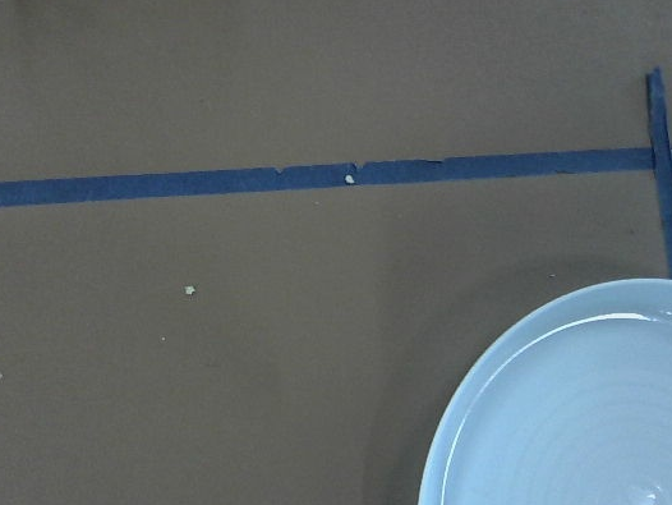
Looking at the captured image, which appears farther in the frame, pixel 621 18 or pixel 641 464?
pixel 621 18

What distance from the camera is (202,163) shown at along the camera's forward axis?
0.237m

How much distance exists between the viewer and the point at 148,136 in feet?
0.773

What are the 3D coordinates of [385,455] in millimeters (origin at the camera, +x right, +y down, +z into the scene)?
(19, 79, 232)

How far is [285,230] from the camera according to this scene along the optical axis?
9.34 inches

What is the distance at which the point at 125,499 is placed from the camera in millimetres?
221

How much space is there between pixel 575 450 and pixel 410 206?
0.114 metres

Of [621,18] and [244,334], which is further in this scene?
[621,18]

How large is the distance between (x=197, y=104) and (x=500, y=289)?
0.473 ft

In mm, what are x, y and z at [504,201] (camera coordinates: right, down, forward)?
(70, -21, 247)

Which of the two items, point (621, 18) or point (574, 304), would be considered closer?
point (574, 304)

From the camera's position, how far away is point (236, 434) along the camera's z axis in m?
0.228

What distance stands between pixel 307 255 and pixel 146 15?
0.385 ft

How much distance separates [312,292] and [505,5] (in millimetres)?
149

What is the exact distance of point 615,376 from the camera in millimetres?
233

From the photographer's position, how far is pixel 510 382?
0.751ft

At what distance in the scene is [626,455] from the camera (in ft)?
0.757

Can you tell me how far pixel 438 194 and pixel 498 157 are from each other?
0.100 ft

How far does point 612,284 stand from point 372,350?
0.311 feet

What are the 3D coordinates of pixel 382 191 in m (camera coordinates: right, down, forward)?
(0.019, -0.025, 0.243)

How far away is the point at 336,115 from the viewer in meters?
0.244
